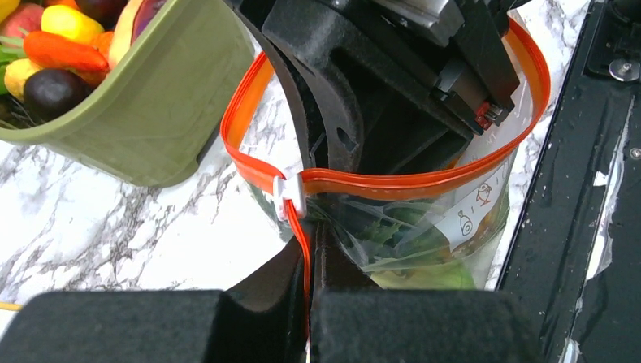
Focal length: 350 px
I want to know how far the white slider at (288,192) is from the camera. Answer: Approx. 122 mm
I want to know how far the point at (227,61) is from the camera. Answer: Approx. 402 mm
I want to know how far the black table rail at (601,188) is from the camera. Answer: Approx. 327 mm
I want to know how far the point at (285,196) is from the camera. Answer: Approx. 122 mm
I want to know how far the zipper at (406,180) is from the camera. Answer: Approx. 128 mm
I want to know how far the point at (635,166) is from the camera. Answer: Approx. 326 mm
